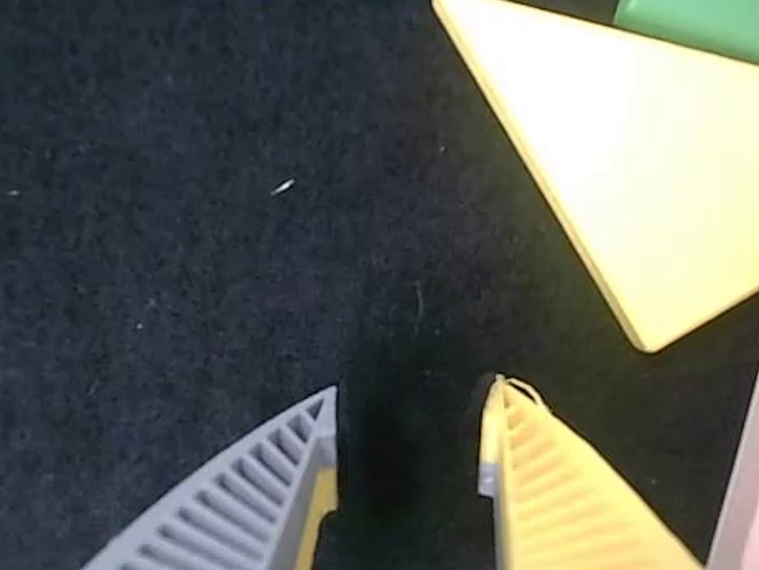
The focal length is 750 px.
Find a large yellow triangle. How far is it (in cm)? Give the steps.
Pixel: (670, 154)
Opposite edges: (617, 315), (686, 47)
Size in the image = sqrt((686 - 617)**2 + (315 - 47)**2) = 277 px
Physical size ~ 4.3 cm
Distance from the camera = focal length * physical size / size in the image = 750 * 4.3 / 277 = 11.6 cm
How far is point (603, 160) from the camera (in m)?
0.12
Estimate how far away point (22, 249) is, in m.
0.13
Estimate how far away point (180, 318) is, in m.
0.13
